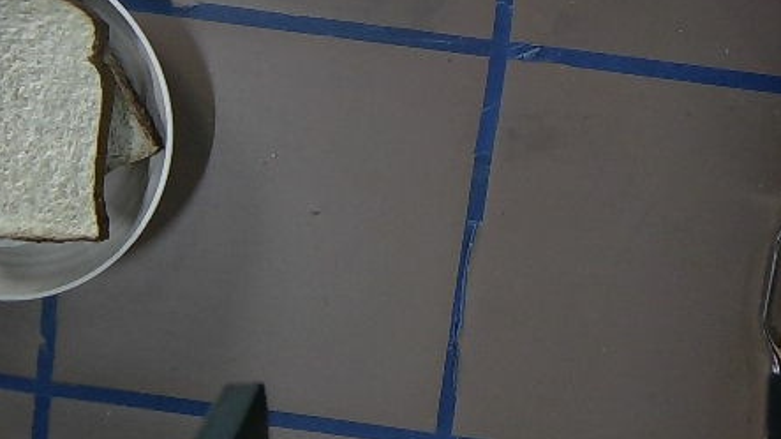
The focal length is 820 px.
1. How much should the end effector move right or left, up or down, and forward or back to get to the bread @ <7, 106>, in centimeters? Roughly is fine. Use signs: + is right and up and forward.
[-25, 2, 28]
